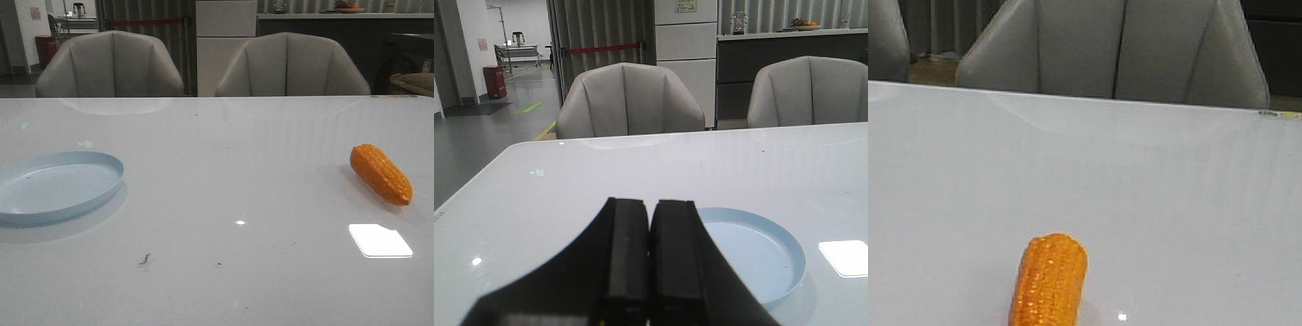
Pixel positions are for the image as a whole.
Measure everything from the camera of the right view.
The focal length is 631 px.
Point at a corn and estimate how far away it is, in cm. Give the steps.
Position in the image: (1046, 292)
Edges: (1012, 300), (1077, 313)
Span in the image = √((1077 − 1012)² + (313 − 300)²) = 66 px
Real span ≈ 4.1 cm
Distance = focal length × real span ÷ span in the image = 631 × 4.1 ÷ 66 = 39.2 cm
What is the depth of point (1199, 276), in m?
0.483
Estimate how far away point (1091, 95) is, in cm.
104.5
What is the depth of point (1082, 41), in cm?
102.8
